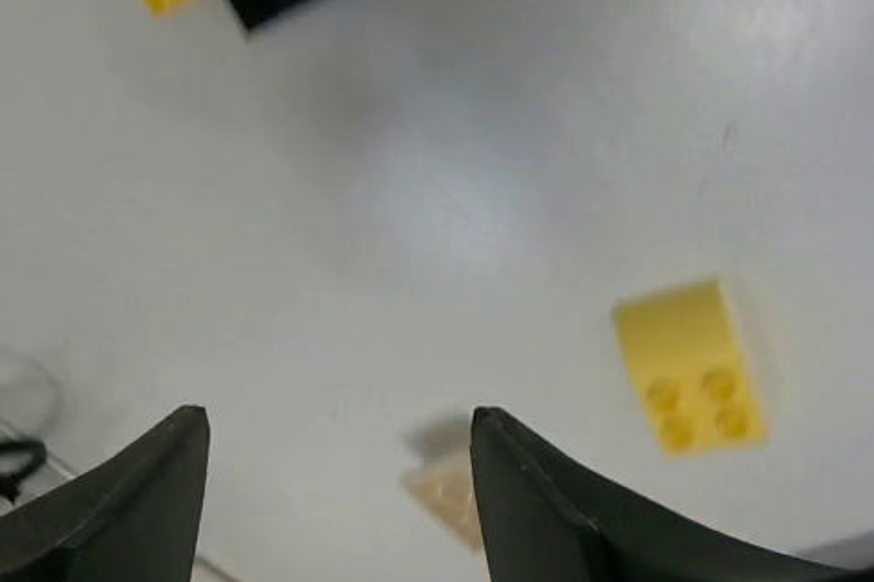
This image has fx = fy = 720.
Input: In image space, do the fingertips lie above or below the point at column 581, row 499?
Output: above
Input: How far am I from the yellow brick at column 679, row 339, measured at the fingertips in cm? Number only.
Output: 12.1
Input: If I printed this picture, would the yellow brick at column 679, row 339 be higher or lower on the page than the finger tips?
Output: higher
